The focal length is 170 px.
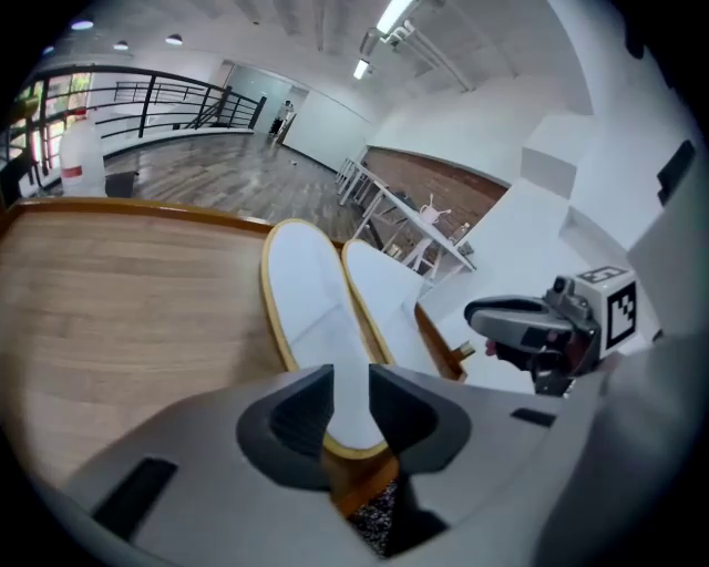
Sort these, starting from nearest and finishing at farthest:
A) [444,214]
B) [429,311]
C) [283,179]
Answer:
1. [429,311]
2. [444,214]
3. [283,179]

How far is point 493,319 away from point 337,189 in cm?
407.0

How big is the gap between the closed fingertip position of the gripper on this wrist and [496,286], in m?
1.124

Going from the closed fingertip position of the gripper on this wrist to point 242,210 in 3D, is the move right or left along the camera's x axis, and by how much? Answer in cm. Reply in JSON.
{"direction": "left", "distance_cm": 96.9}

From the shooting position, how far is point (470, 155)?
3.887ft

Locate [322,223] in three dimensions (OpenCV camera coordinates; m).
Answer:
(-0.346, -0.725, 1.934)

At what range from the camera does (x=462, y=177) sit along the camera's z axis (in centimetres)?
138.2

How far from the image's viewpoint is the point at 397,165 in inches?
105.68

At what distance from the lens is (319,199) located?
8.050 feet

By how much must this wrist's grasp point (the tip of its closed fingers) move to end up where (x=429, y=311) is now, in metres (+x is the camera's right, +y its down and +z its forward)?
(0.569, 0.161, 1.052)

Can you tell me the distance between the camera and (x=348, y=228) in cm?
224.7

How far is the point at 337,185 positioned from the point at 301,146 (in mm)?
2375

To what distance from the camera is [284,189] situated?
6.575 feet

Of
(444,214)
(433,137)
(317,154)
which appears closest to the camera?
(444,214)

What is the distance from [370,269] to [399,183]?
2.831 meters

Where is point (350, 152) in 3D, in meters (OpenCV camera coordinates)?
(-0.031, -4.304, 4.655)

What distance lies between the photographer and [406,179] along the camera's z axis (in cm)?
230.1

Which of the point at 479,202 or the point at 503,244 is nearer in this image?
the point at 503,244

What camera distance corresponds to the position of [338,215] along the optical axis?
7.870 ft

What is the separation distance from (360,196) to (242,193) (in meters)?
2.801

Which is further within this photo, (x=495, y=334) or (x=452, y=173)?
(x=452, y=173)

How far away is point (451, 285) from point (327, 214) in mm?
1817

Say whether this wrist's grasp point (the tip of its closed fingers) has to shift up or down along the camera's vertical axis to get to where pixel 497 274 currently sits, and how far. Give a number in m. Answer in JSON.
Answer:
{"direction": "up", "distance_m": 0.108}

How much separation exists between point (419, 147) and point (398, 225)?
1648mm

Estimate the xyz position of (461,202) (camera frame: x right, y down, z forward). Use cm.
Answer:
(106.7, -78.7, 135.6)

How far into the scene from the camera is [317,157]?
469.1 centimetres
